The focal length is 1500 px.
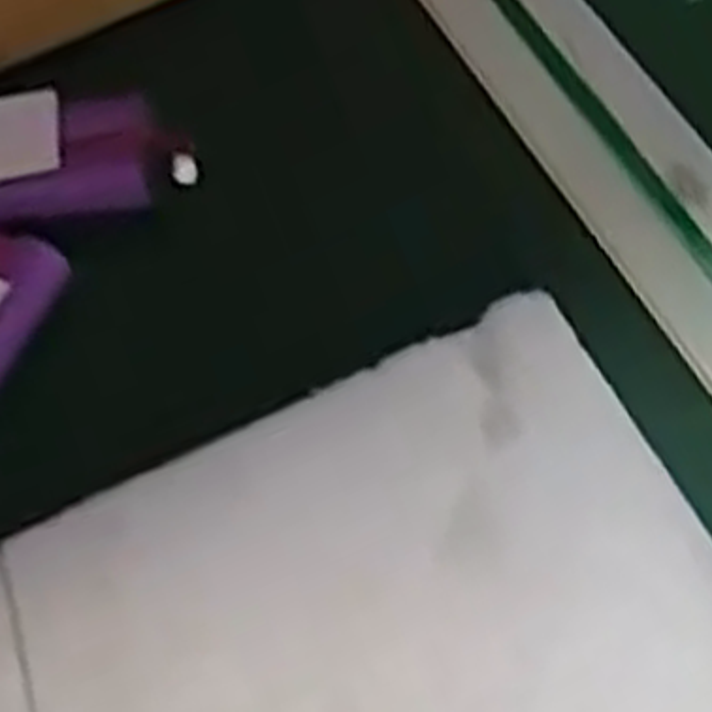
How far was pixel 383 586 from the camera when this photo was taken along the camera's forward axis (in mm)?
323

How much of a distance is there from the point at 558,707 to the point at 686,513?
4.9cm

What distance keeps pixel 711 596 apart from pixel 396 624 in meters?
0.066

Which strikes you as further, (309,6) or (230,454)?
(309,6)

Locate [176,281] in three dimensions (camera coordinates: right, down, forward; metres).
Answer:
(-0.051, -0.021, 0.431)

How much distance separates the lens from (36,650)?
0.329 meters

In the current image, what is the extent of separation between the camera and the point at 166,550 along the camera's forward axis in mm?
338

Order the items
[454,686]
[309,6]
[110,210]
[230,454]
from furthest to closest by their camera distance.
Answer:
1. [309,6]
2. [110,210]
3. [230,454]
4. [454,686]

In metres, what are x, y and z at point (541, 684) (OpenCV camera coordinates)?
(0.038, 0.067, 0.309)

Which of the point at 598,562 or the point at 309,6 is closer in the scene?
the point at 598,562

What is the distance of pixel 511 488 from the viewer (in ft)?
1.090

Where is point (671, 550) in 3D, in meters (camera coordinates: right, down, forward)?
(0.066, 0.041, 0.315)

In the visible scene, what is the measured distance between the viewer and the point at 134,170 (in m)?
0.407

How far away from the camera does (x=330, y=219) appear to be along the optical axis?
1.428ft

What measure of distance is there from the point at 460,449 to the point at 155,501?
2.76 inches

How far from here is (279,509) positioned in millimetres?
337

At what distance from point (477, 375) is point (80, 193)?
124 mm

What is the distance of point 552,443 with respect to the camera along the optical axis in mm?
339

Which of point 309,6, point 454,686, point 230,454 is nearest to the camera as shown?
point 454,686

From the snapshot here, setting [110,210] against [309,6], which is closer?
[110,210]

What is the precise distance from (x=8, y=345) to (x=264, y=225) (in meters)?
0.086

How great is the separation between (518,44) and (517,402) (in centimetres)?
13.6

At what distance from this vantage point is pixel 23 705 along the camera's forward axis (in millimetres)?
323
